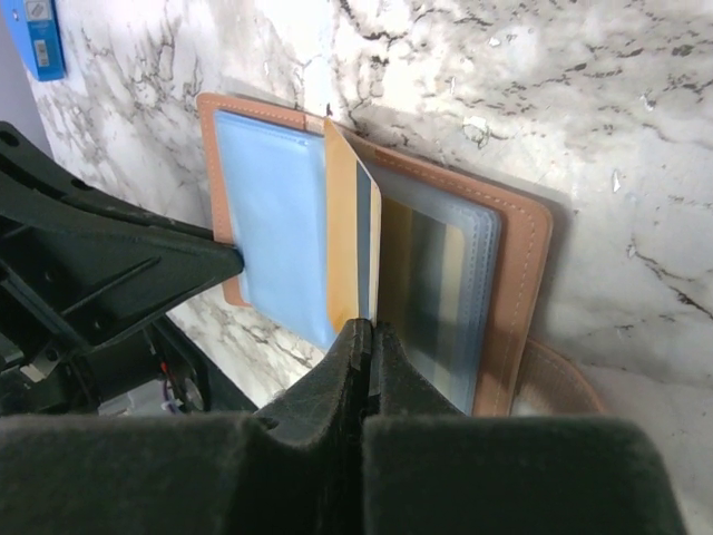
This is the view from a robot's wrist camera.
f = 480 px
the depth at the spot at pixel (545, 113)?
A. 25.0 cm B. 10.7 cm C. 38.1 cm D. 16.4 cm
B
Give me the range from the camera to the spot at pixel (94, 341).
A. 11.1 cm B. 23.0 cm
B
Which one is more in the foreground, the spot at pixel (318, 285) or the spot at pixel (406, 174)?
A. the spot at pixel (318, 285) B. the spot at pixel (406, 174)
B
